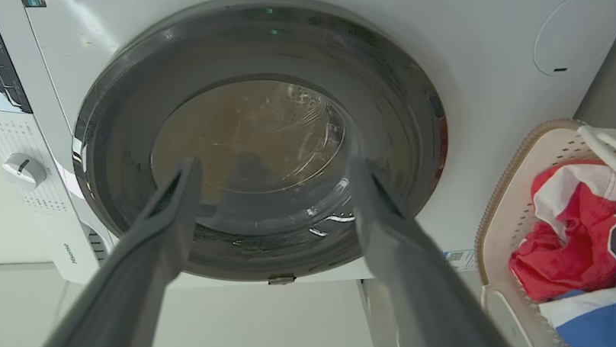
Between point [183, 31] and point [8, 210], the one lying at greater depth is point [8, 210].
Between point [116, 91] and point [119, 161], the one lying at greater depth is point [119, 161].
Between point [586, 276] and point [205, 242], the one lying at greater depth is point [205, 242].
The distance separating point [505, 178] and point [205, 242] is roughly 45.4 cm.
